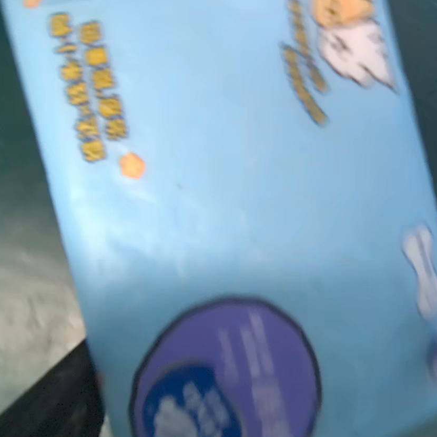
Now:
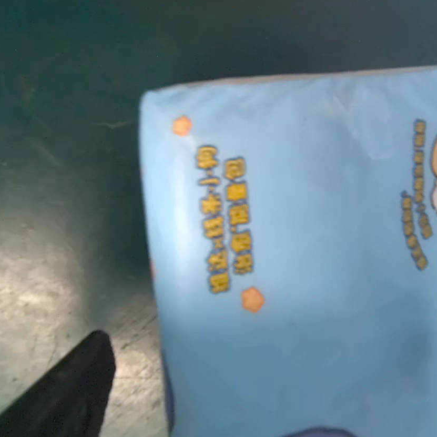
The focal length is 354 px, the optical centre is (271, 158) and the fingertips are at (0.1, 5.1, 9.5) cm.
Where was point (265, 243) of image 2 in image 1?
[136, 107]
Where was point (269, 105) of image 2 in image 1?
out of view
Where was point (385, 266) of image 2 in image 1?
[278, 129]
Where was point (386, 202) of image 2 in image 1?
[264, 54]
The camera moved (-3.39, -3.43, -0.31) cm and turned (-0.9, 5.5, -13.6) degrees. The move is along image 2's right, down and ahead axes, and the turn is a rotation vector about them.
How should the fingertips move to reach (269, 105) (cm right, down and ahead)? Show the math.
In image 1: out of view, so can't triangulate
Depth by eye ~ 8.4 cm
Right of the camera ~ -0.1 cm
Down from the camera ~ -1.1 cm
From the fingertips = (right, down, depth) - fingertips = (-0.1, -1.1, 8.4) - (0.1, 5.1, 9.5) = (-0.2, -6.2, -1.1) cm
Between the fingers? no
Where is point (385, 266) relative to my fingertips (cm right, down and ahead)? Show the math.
In image 1: (278, 129)
Lens distortion: small
Without the rotation = (278, 129) rotated by (0.9, -5.5, 13.6) degrees = (252, 122)
Shift in y = 122 - 266 = -144 px
Pixels from centre = 122 - 158 = -36 px
Depth = (focal length * move down - pixels from centre * move ahead) / shift = (354 * (-3.43) - (-36) * (-0.31)) / (-144) = (-1214.22 - 11.16) / (-144) = -1225.38 / (-144) = 8.5 cm
Right of the camera ~ 2.7 cm
Down from the camera ~ 2.4 cm
From the fingertips = (right, down, depth) - fingertips = (2.7, 2.4, 8.5) - (0.1, 5.1, 9.5) = (2.6, -2.7, -1.0) cm
Between the fingers? no
